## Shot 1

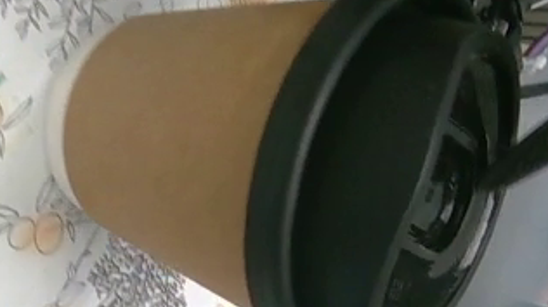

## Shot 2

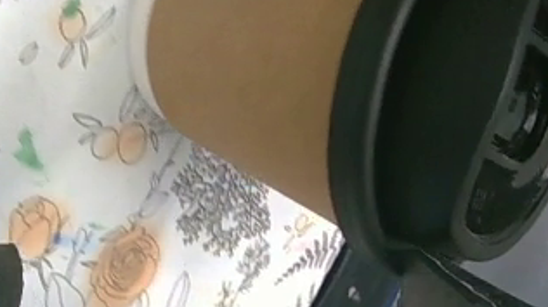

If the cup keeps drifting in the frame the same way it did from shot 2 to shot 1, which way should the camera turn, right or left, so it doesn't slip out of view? Left
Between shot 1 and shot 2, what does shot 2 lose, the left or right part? Right
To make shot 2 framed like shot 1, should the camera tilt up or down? Up
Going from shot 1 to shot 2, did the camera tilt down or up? Down
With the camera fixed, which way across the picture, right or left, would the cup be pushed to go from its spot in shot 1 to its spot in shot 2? Right
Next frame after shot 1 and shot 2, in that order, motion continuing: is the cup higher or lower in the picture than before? Higher
